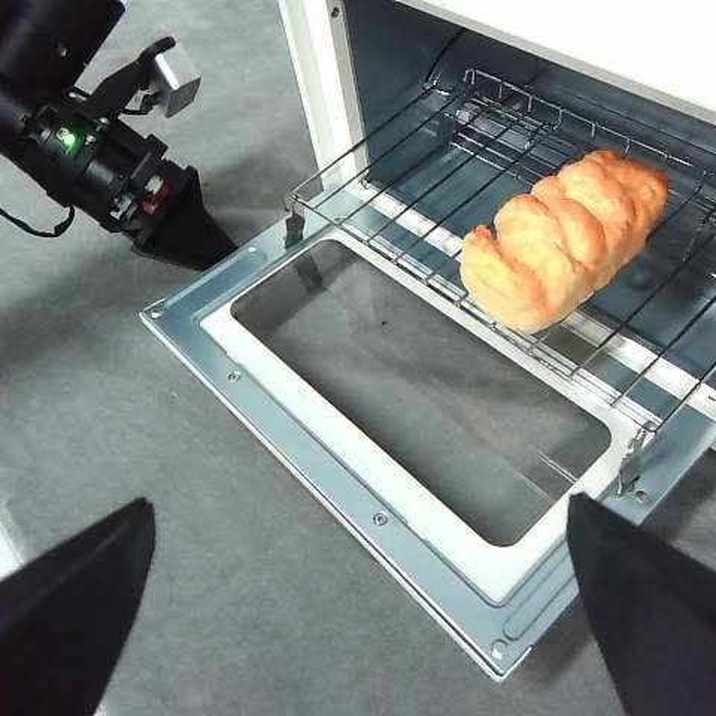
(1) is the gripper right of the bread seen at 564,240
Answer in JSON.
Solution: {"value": false}
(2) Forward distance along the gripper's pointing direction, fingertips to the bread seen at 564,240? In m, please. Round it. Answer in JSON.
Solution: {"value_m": 0.20}
